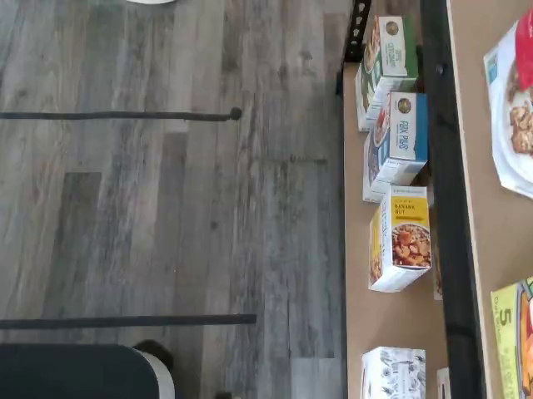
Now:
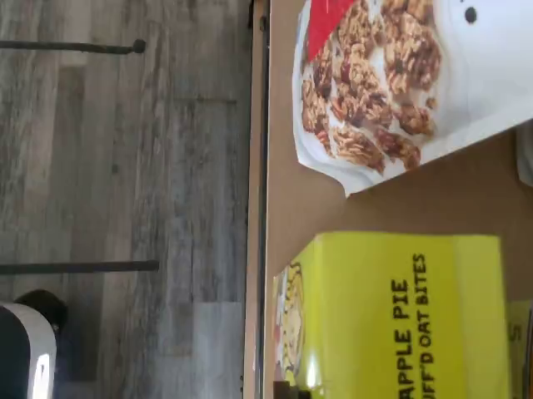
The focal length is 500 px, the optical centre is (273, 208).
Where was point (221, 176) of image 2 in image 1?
[314, 231]
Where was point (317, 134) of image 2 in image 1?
[531, 154]
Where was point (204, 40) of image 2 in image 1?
[295, 106]
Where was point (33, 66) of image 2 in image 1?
[140, 133]
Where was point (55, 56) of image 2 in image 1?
[160, 125]
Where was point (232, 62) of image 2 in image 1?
[321, 125]
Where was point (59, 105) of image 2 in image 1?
[164, 168]
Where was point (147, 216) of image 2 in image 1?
[244, 270]
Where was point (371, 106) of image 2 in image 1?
out of view
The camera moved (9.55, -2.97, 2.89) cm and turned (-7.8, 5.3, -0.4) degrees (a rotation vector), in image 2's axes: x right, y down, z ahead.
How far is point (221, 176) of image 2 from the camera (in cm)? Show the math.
Same point in image 1: (314, 231)
Lens distortion: small
Without the rotation = (314, 231) rotated by (7.8, -5.3, 0.4) degrees = (268, 163)
Disparity in x = 268 - 221 = 47 px
Pixels from centre = 268 - 273 = -5 px
Depth = (focal length × move right - pixels from centre × move ahead) / disparity = (500 × 9.55 - (-5) × 2.89) / 47 = (4775 - (-14.45)) / 47 = 4789.45 / 47 = 101.9 cm
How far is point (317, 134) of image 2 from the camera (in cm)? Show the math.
Same point in image 1: (531, 154)
Lens distortion: small
Without the rotation = (531, 154) rotated by (7.8, -5.3, 0.4) degrees = (481, 89)
Disparity in x = 481 - 317 = 164 px
Pixels from centre = 481 - 273 = 208 px
Depth = (focal length × move right - pixels from centre × move ahead) / disparity = (500 × 9.55 - 208 × 2.89) / 164 = (4775 - 601.12) / 164 = 4173.88 / 164 = 25.5 cm
